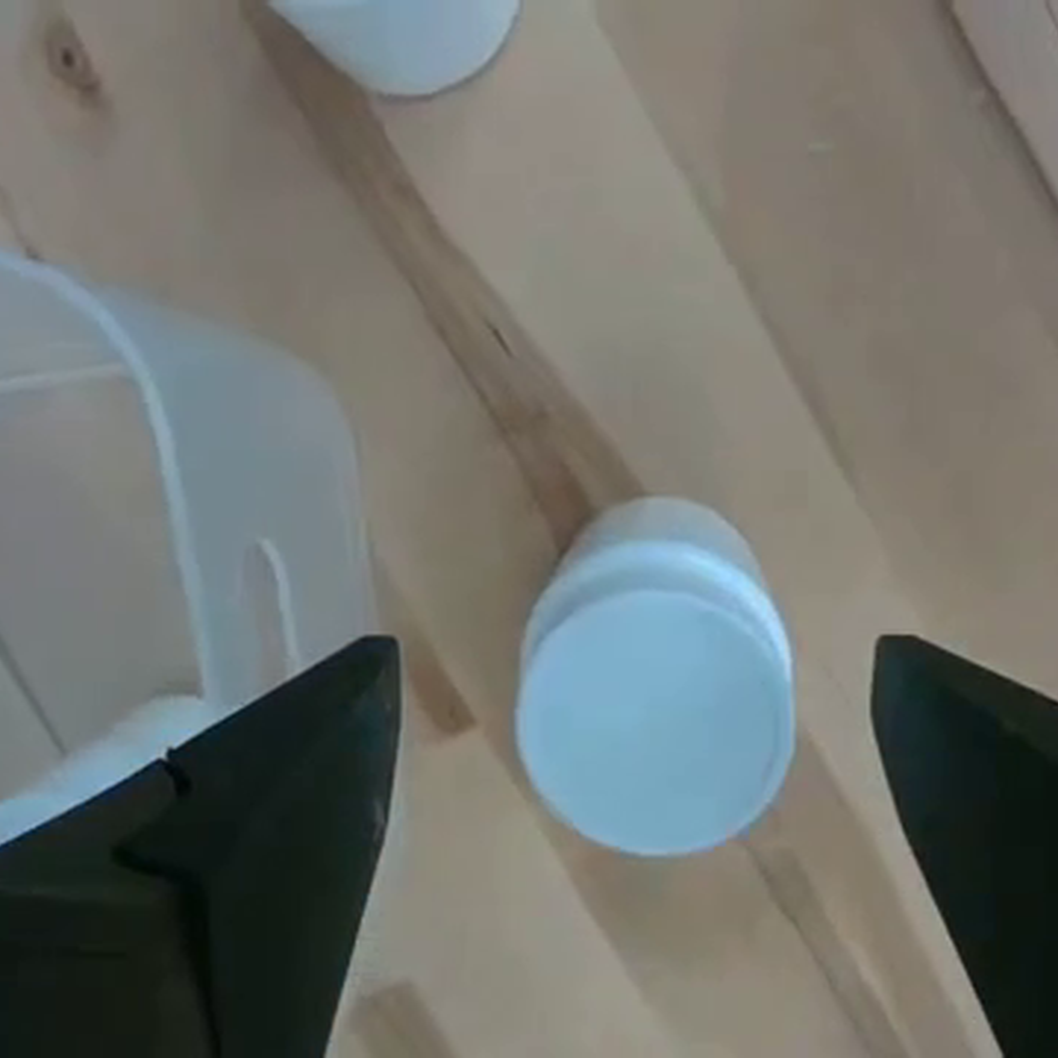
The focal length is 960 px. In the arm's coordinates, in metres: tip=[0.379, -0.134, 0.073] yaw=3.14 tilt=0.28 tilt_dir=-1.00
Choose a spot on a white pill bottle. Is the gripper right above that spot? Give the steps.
White pill bottle: pixel (656, 706)
Where the gripper would land: (668, 641)
Gap right in the picture ≈ -0.001 m
Gap up in the picture ≈ -0.010 m
Picture right, in the arm's axes = (cos(yaw), sin(yaw)) = (cos(3.14), sin(3.14)) = (-1.000, 0.002)
Picture up, in the arm's axes = (-sin(yaw), cos(yaw)) = (-0.002, -1.000)
Move = gap right × picture right + gap up × picture up = -0.001 × (-1.000, 0.002) + (-0.010) × (-0.002, -1.000) = (0.001, 0.010) m
Goal = tip + move = (0.379, -0.134) + (0.001, 0.010) = (0.380, -0.124) m
Distance to move = √(0.001² + 0.010²) = 0.010 m
Lined up (within 0.02 m)? 0.010 < 0.02, so yes
